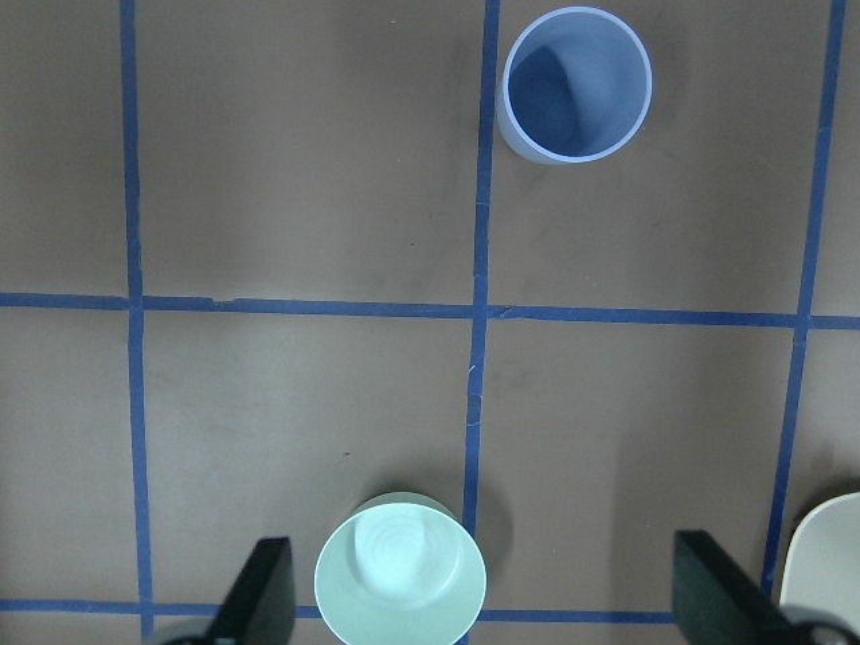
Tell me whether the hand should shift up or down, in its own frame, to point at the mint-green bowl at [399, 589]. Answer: Down.
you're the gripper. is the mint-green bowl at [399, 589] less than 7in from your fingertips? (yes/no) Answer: No.
